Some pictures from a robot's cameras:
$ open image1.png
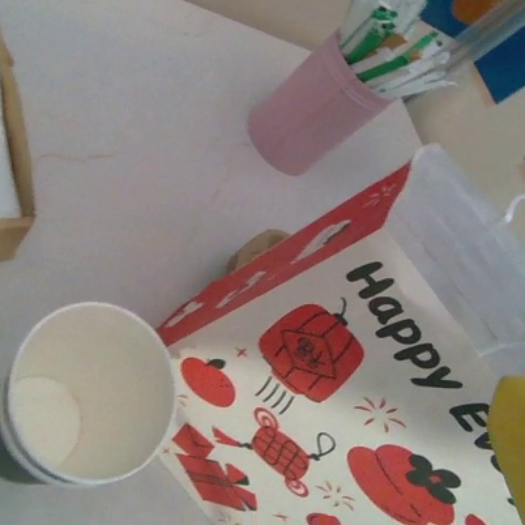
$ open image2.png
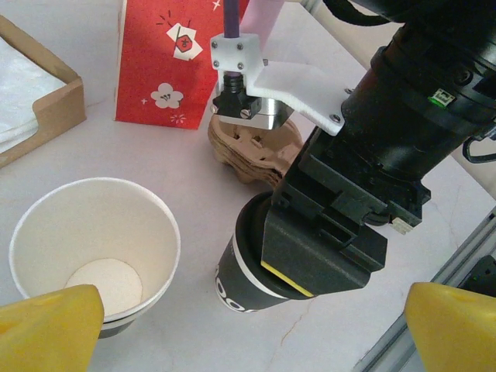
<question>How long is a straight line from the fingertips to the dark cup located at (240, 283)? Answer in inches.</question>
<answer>6.0</answer>
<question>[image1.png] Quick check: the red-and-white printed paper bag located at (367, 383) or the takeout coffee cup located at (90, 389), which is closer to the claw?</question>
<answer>red-and-white printed paper bag</answer>
